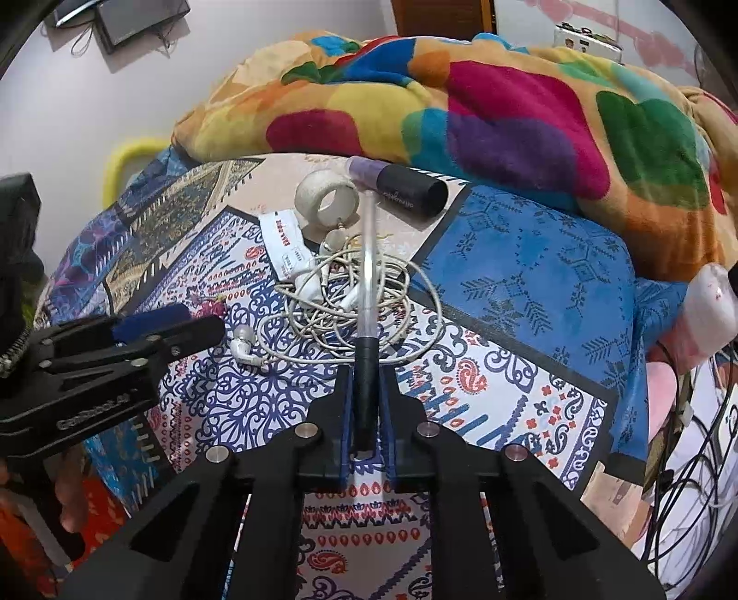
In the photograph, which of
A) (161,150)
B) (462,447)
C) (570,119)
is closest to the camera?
(462,447)

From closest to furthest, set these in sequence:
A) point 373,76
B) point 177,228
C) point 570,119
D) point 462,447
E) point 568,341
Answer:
point 462,447 < point 568,341 < point 570,119 < point 177,228 < point 373,76

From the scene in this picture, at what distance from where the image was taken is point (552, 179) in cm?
17.6

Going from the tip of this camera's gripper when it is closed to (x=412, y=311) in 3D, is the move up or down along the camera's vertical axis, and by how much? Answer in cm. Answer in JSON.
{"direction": "up", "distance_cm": 3.3}

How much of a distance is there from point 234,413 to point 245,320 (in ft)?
0.19

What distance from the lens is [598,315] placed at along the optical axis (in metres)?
0.12

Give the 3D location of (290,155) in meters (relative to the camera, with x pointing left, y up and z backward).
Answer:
(0.074, 0.160, -0.268)

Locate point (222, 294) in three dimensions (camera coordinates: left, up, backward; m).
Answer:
(0.097, 0.008, -0.184)

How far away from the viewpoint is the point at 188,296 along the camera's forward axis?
0.632 ft

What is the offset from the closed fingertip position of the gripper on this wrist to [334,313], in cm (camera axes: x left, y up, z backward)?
(1.4, 3.3, -1.4)

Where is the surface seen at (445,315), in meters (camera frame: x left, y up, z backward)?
(-0.043, -0.005, -0.140)

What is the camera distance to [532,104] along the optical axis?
6.71 inches

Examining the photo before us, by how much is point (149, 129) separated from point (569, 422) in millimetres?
1442

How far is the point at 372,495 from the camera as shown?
10.3 cm

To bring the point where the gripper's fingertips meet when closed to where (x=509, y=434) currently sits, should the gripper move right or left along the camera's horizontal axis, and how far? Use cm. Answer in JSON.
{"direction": "right", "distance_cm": 6.5}

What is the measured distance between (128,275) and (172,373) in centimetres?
17.9

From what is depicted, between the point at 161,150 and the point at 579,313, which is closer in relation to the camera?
the point at 579,313

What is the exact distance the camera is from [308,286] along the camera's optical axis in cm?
15.0

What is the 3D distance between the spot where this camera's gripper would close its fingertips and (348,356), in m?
0.02

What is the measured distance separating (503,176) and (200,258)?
267 millimetres

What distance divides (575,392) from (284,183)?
0.884 feet

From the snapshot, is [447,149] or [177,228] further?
[177,228]

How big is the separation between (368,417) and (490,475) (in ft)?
0.19

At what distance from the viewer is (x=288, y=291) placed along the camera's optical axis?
152mm

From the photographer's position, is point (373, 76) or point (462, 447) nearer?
point (462, 447)

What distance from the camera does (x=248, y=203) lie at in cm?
23.9

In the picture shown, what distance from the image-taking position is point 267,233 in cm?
18.8
